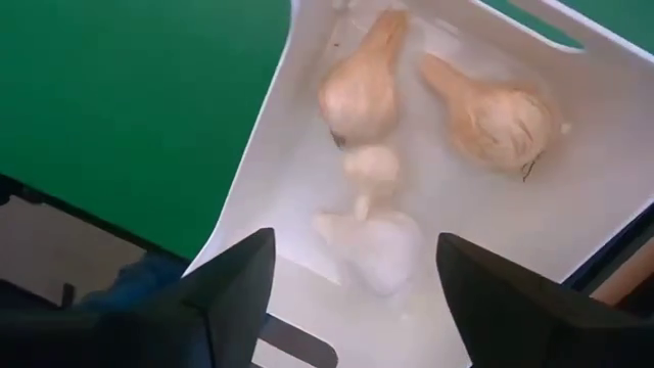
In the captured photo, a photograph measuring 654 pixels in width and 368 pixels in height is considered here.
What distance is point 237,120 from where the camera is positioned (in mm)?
213

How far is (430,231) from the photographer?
201 millimetres

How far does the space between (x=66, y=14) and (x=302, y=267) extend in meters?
0.223

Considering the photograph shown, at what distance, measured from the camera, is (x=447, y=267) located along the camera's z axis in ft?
0.322

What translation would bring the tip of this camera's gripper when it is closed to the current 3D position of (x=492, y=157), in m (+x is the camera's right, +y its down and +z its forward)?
(0.060, -0.031, 0.035)

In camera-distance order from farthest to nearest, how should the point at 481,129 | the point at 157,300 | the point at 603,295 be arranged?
the point at 603,295 → the point at 481,129 → the point at 157,300

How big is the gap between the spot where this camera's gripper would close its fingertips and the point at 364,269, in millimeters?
100

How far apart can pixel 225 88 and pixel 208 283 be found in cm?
16.6

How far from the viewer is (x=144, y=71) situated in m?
0.212

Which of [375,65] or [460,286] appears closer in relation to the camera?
[460,286]

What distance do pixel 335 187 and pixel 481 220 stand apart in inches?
3.45

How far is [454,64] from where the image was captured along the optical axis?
171 millimetres

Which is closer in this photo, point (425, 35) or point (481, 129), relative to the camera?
point (481, 129)

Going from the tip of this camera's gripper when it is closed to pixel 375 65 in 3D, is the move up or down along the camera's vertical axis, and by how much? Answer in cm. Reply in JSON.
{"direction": "up", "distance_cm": 7.4}

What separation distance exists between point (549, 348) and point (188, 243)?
255 mm

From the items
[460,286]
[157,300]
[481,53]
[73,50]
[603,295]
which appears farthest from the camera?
[73,50]

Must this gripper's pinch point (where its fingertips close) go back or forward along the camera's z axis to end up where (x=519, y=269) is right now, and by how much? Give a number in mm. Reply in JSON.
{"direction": "back", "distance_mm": 31}

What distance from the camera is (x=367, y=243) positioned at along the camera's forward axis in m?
0.199

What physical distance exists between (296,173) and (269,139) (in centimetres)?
4.4

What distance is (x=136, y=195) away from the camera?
25.5 centimetres

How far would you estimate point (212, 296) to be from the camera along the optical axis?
0.062 m

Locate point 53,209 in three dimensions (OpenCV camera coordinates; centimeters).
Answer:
(-23.8, 1.9, 28.5)

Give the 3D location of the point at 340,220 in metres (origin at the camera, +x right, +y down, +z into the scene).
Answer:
(0.008, 0.021, 0.210)

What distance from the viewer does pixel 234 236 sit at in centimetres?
20.1

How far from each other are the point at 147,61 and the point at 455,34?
18.4cm

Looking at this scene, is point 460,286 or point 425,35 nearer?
point 460,286

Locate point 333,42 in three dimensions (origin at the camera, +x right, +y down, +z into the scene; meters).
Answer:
(0.003, -0.078, 0.179)
